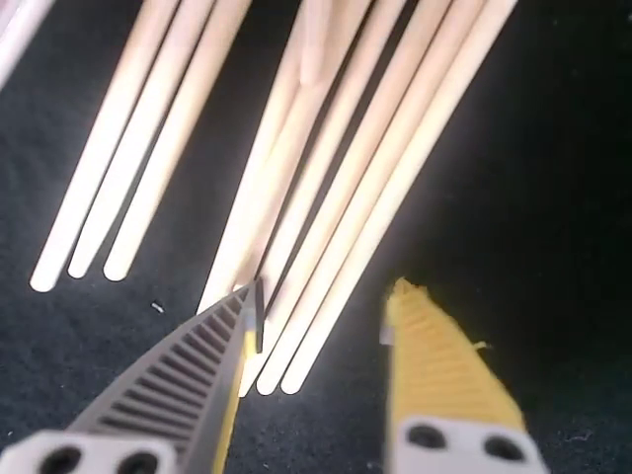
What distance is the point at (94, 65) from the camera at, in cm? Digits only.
10.7
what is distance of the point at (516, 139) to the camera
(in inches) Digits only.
4.4
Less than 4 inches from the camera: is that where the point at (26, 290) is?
No
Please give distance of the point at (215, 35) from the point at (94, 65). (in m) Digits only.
0.030
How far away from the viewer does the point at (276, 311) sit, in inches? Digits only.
5.2
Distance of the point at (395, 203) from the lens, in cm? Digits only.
11.7
